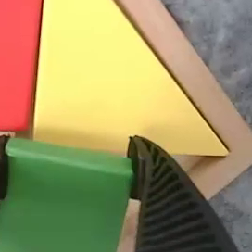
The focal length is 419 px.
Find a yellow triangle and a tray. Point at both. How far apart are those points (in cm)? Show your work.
Yellow triangle: at (94, 73), depth ≈ 13.2 cm
Tray: at (150, 22), depth ≈ 13.3 cm
Difference in the image plane ≈ 2.4 cm
Depth difference = 13.3 − 13.2 = 0.1 cm
Total distance = √(difference in the image plane² + depth difference²) = √(2.4² + 0.1²) = 2.4 cm
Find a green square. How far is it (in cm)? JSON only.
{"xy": [58, 208], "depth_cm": 12.0}
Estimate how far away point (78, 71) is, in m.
0.131
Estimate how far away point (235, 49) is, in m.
0.147
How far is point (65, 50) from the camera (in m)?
0.129
